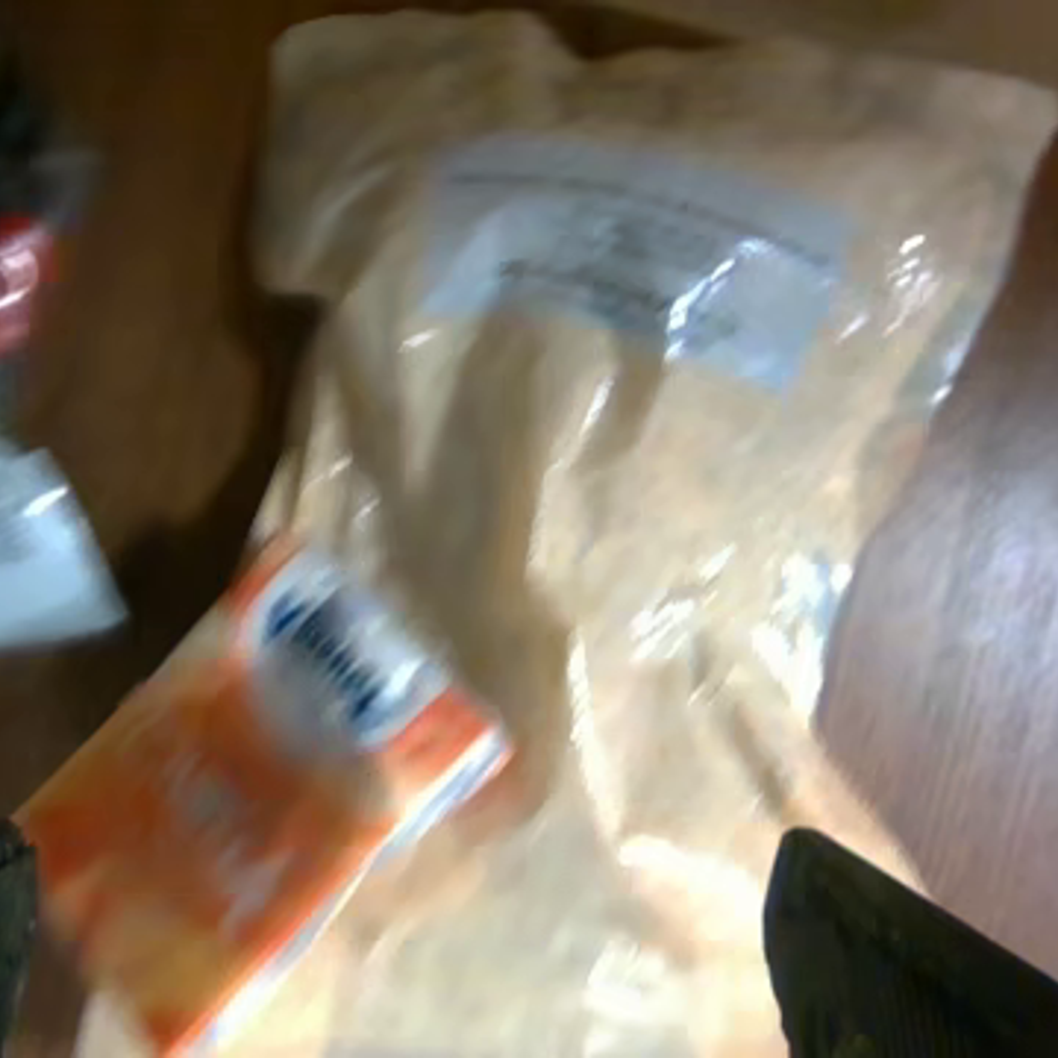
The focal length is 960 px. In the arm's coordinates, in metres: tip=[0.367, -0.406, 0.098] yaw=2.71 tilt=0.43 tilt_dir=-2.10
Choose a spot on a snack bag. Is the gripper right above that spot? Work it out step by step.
Snack bag: pixel (271, 768)
Where the gripper would land: (381, 751)
Offset right in the picture ≈ -0.018 m
Offset up in the picture ≈ -0.003 m
Picture right, in the arm's axes = (cos(yaw), sin(yaw)) = (cos(2.71), sin(2.71)) = (-0.908, 0.418)
Picture up, in the arm's axes = (-sin(yaw), cos(yaw)) = (-0.418, -0.908)
Move = offset right * picture right + offset up * picture up = -0.018 * (-0.908, 0.418) + (-0.003) * (-0.418, -0.908) = (0.018, -0.005) m
New position = tip + move = (0.367, -0.406) + (0.018, -0.005) = (0.385, -0.411) m
Distance to move = sqrt(0.018^2 + (-0.005)^2) = 0.019 m
Lined up (within 0.02 m)? 0.019 < 0.02, so yes
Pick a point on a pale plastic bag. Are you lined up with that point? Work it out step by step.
Pale plastic bag: pixel (645, 254)
Where the gripper would land: (381, 751)
Offset right in the picture ≈ 0.047 m
Offset up in the picture ≈ 0.083 m
Picture right, in the arm's axes = (cos(yaw), sin(yaw)) = (cos(2.71), sin(2.71)) = (-0.908, 0.418)
Picture up, in the arm's axes = (-sin(yaw), cos(yaw)) = (-0.418, -0.908)
Move = offset right * picture right + offset up * picture up = 0.047 * (-0.908, 0.418) + 0.083 * (-0.418, -0.908) = (-0.077, -0.056) m
New position = tip + move = (0.367, -0.406) + (-0.077, -0.056) = (0.290, -0.462) m
Distance to move = sqrt((-0.077)^2 + (-0.056)^2) = 0.095 m
Lined up (within 0.02 m)? 0.095 >= 0.02, so no
